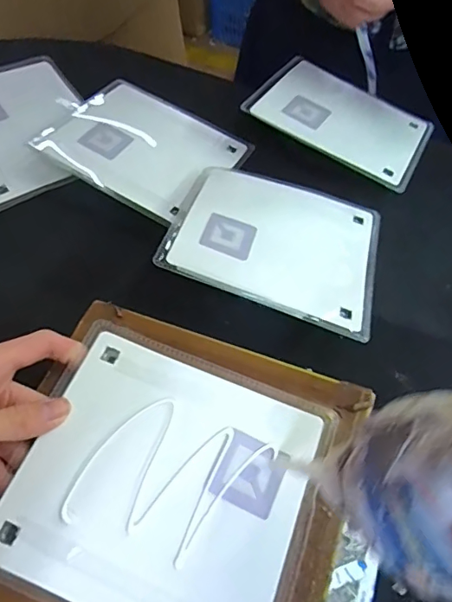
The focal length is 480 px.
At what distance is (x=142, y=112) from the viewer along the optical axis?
0.50m

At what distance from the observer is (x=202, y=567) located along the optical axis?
0.853 feet

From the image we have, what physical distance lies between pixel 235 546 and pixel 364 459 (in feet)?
0.41

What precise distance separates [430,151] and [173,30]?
1.884 ft

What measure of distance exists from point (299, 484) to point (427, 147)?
0.37 m

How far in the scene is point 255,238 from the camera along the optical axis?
0.40 meters

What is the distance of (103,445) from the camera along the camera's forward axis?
28.8 centimetres

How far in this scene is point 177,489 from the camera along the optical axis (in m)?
0.28

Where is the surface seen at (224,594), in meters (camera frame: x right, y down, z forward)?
(-0.001, 0.155, 0.254)

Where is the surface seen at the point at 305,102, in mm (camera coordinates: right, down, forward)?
(80, -201, 488)

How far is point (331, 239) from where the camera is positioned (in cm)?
42.0

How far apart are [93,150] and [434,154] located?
13.26 inches

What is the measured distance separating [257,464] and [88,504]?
0.325 feet

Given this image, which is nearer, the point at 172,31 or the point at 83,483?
the point at 83,483

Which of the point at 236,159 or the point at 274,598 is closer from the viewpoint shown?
the point at 274,598

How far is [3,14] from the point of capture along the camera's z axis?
65.0cm

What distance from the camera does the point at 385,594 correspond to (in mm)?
305

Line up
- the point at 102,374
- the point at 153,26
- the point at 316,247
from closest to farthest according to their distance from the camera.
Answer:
1. the point at 102,374
2. the point at 316,247
3. the point at 153,26

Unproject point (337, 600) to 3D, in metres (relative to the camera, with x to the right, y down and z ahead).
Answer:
(0.069, 0.187, 0.302)

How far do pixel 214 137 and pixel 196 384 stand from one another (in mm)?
295

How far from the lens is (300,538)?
26.8cm

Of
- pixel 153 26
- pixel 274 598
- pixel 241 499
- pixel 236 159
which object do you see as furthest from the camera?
pixel 153 26

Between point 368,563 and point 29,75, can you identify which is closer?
point 368,563
